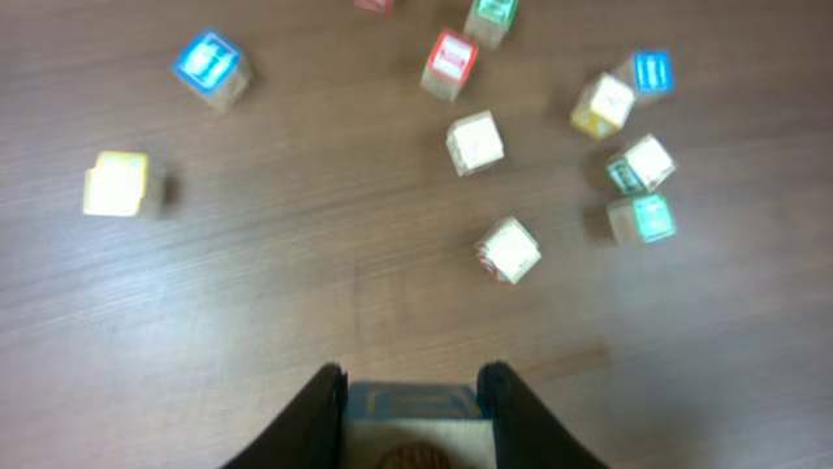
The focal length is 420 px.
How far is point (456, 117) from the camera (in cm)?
33.2
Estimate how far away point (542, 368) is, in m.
0.327
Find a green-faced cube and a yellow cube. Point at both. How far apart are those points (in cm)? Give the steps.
Green-faced cube: at (641, 215), depth ≈ 31.1 cm
Yellow cube: at (122, 184), depth ≈ 27.1 cm
Difference across the image ≈ 35.7 cm
Depth difference = 31.1 − 27.1 = 4.0 cm
Total distance = √(difference across the image² + depth difference²) = √(35.7² + 4.0²) = 35.9 cm
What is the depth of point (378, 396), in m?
0.092
